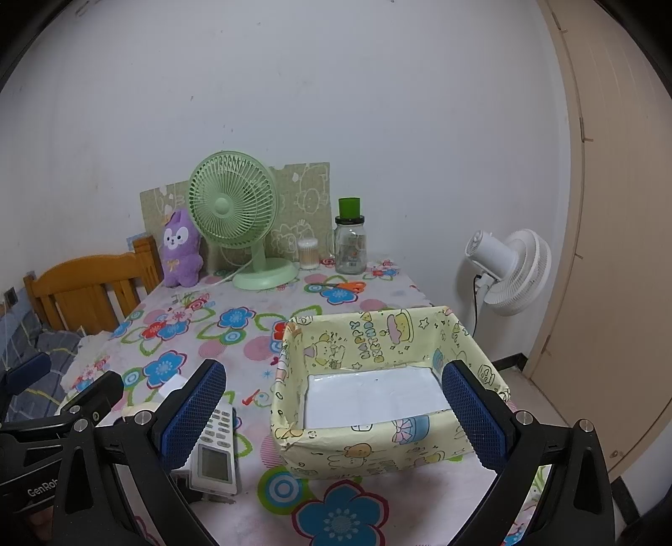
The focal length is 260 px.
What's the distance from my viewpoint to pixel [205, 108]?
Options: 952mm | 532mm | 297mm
532mm

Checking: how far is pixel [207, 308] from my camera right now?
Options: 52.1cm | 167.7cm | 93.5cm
52.1cm

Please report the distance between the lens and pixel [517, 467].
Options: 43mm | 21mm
43mm

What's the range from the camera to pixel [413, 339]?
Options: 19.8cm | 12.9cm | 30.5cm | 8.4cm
30.5cm

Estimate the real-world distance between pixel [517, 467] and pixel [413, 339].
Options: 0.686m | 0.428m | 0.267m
0.267m

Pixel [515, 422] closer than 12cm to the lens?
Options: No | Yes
Yes

